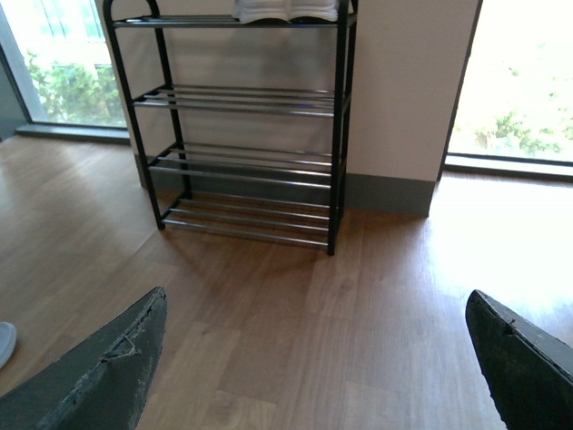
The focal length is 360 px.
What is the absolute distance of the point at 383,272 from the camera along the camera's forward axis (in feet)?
2.840

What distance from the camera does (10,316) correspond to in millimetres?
792

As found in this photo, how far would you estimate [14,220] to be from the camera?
110.6cm

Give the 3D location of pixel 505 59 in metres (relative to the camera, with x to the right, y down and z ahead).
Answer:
(0.650, -0.463, 1.067)

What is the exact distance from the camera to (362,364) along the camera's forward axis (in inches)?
26.08

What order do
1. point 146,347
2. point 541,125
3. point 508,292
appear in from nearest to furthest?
point 146,347 → point 508,292 → point 541,125

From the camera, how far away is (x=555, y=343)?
0.076 m

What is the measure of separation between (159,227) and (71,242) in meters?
0.243

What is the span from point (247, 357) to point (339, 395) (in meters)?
0.183

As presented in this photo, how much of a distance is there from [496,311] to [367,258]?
841 mm

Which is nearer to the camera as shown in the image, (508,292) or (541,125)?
(508,292)

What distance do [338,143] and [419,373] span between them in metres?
0.469

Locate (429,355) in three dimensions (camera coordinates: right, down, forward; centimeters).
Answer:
(26.7, 26.3, 67.2)

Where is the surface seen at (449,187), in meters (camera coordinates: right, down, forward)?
(0.542, -0.092, 1.196)

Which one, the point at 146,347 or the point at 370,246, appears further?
the point at 370,246

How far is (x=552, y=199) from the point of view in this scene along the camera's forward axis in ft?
3.682

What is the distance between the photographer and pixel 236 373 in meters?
0.658

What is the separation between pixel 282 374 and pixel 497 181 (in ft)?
3.317

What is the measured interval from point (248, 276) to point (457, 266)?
50.8 cm

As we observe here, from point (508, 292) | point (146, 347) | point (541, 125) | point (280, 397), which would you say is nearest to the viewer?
point (146, 347)

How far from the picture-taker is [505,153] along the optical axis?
1.202 metres

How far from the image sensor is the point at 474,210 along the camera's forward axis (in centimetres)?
107.9

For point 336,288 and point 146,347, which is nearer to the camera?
point 146,347
